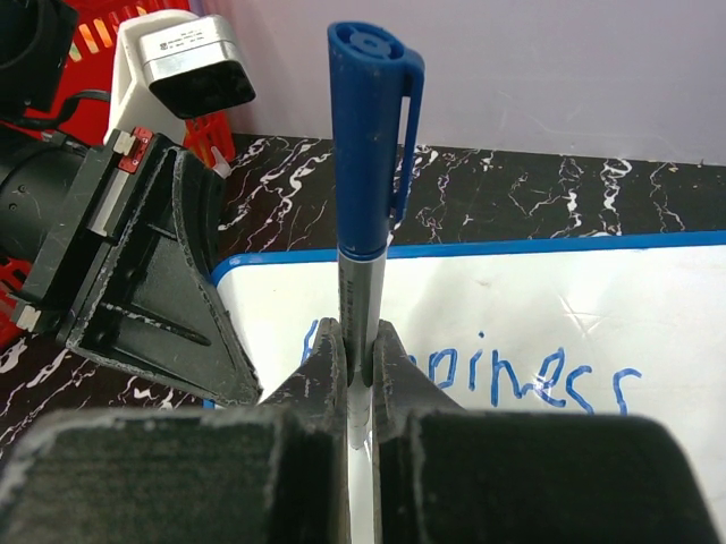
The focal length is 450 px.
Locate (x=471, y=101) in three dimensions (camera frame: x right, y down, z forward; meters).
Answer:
(0.115, -0.194, 0.490)

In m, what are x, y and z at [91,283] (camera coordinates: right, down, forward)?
(-0.116, 0.003, 0.184)

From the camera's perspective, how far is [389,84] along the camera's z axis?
64 millimetres

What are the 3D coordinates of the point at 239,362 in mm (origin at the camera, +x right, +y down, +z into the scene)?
(-57, 38, 199)

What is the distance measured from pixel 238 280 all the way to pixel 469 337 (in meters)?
0.108

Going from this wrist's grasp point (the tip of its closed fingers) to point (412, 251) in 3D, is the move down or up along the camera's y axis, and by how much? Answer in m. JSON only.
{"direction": "up", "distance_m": 0.031}

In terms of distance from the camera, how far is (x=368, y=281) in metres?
0.099

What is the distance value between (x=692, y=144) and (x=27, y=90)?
1.746 feet

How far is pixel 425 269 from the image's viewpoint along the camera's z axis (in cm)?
19.1

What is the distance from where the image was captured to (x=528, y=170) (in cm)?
48.1

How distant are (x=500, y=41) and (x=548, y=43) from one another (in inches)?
1.76

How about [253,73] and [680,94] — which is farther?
[253,73]

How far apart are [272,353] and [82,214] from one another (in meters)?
0.097

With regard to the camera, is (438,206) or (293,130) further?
(293,130)

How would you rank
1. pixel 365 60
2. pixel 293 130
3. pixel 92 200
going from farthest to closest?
1. pixel 293 130
2. pixel 92 200
3. pixel 365 60

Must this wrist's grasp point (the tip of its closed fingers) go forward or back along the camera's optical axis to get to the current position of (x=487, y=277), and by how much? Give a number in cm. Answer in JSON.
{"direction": "forward", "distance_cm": 3.6}

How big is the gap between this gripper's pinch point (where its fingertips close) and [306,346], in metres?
0.056

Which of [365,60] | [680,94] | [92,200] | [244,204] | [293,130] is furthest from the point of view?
[293,130]

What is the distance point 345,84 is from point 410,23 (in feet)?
1.498

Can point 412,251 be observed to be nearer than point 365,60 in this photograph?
No

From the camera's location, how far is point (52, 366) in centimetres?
39.2

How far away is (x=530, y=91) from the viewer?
1.498 feet

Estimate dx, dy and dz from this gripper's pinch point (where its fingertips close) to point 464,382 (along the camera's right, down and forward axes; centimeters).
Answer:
(4.2, 2.4, 3.5)

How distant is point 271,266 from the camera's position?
206 millimetres

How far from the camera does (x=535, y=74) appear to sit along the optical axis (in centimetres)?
44.3

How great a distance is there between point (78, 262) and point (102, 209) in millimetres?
24

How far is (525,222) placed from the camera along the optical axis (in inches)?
16.69
